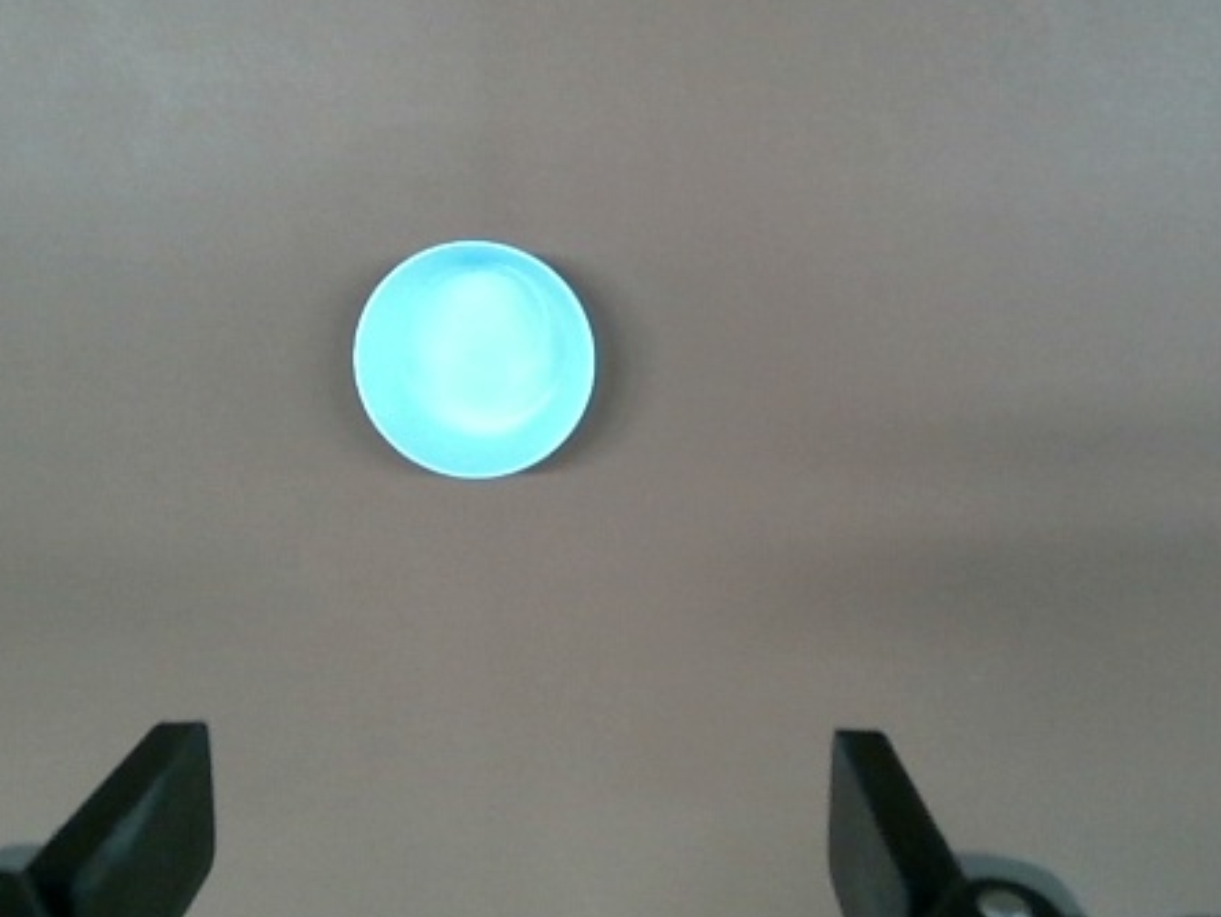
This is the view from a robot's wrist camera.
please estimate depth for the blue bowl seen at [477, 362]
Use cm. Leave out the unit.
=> 56.6
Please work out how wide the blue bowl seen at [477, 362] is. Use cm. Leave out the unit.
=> 12.2
